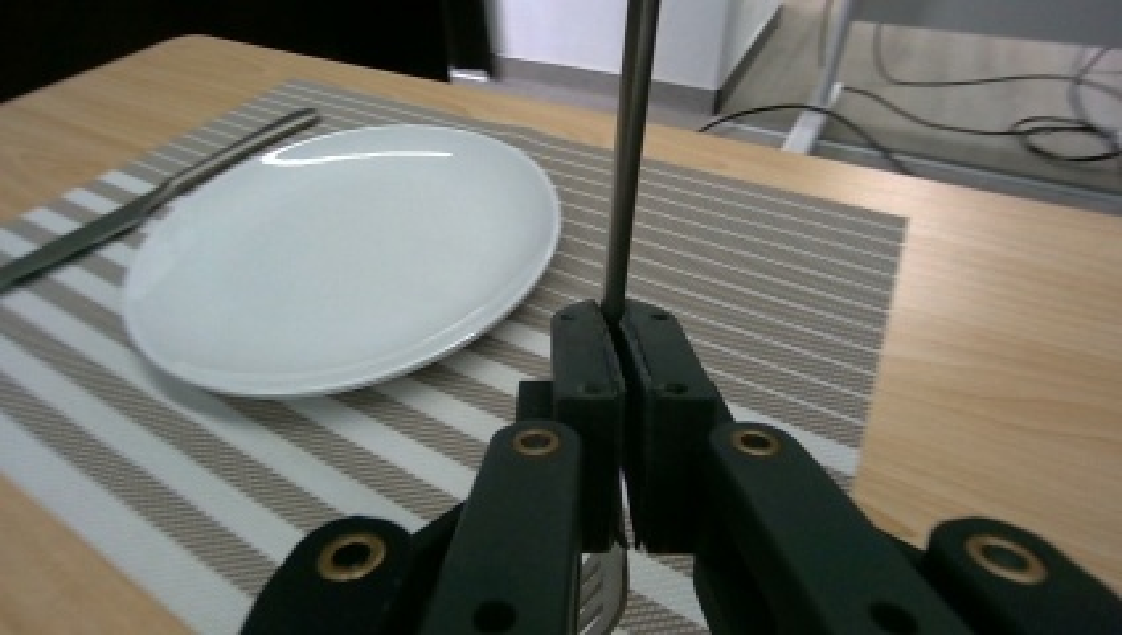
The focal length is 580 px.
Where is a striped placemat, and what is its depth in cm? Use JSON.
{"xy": [795, 265], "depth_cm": 26.8}
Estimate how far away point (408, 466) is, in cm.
20.4
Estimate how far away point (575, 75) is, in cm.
179.3
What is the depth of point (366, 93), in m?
0.428
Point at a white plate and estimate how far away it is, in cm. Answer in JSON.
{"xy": [345, 250], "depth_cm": 28.7}
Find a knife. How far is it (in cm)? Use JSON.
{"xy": [146, 199], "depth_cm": 32.9}
